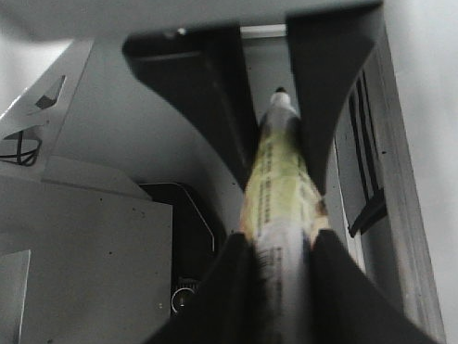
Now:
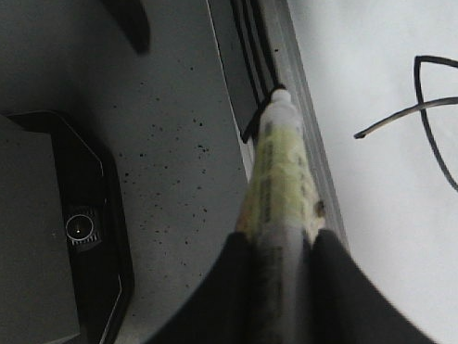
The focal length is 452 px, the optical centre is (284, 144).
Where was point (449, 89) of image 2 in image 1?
out of view
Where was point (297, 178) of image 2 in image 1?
moved
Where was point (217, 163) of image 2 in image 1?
hidden
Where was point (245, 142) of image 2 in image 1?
[352, 236]
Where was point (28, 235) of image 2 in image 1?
[136, 303]
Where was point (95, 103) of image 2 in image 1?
[216, 180]
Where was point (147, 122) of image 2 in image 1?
hidden
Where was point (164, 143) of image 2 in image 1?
hidden
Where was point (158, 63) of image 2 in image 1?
hidden
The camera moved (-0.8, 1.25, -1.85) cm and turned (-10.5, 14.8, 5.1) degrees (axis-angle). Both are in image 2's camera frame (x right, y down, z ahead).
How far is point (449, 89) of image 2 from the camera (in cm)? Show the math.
Same point in image 1: out of view, so can't triangulate
Depth ≈ 24.5 cm
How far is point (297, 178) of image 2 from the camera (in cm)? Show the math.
Same point in image 1: it moved, so can't triangulate
Depth ≈ 13.1 cm
